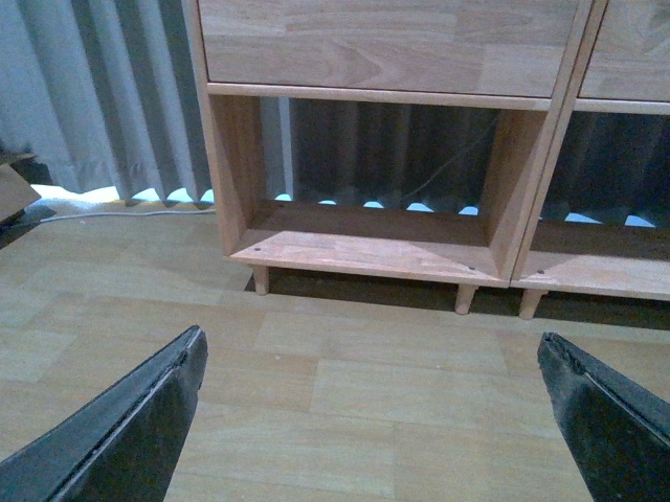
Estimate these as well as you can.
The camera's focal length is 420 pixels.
which is nearer, the grey curtain at (x=116, y=94) or the wood floor at (x=345, y=388) The wood floor.
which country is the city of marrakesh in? morocco
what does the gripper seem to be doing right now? it doesn't seem to be holding anything, so no clear task is going on yet.
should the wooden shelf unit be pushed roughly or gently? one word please gently
How far does the camera sit from the spot at pixel (x=269, y=94)? Round it. 27 inches.
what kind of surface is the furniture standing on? it's standing on a floor with a wood plank look.
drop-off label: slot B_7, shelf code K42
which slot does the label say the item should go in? the label says it should go in slot B_7.
